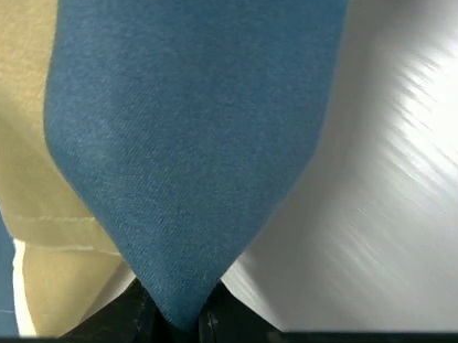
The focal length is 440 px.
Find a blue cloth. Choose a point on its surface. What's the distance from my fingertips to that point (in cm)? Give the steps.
Where the fingertips would meet: at (177, 267), depth ≈ 14.9 cm
Blue cloth: at (196, 49), depth ≈ 9.5 cm
Forward = object depth - fingertip depth = 9.5 - 14.9 = -5.4 cm
Right of the fingertips ≈ 0.4 cm
Down from the fingertips ≈ -5.5 cm
Total distance = √(forward² + right² + down²) = √((-5.4)² + 0.4² + (-5.5)²) = 7.7 cm
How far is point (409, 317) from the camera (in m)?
0.14
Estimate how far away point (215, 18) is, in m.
0.10
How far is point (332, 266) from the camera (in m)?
0.15
